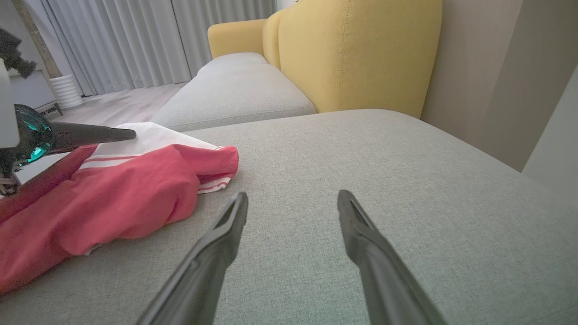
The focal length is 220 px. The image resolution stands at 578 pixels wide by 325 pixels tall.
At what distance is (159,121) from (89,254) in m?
0.578

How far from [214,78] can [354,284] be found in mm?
1145

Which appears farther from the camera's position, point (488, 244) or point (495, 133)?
point (495, 133)

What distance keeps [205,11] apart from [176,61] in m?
0.808

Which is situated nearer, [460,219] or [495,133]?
[460,219]

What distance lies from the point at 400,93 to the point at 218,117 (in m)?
0.553

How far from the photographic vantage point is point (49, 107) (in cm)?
226.1

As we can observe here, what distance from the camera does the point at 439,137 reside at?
0.385 m

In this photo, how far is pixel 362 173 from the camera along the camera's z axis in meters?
0.288

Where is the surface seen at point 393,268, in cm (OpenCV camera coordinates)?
(3.2, 2.7, 6.7)

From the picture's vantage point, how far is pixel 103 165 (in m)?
0.237

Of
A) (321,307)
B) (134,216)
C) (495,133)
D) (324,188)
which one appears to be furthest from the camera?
(495,133)

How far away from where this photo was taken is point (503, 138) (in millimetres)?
577

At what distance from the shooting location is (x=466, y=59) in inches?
21.60

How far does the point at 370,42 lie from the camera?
56.6 cm

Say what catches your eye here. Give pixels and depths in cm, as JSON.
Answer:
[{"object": "yellow backrest", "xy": [352, 54], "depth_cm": 58.1}, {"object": "garment", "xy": [135, 194], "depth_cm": 20.3}]

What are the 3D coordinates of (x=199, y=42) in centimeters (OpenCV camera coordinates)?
(-131.9, -203.3, 323.0)

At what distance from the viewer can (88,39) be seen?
2.922 meters
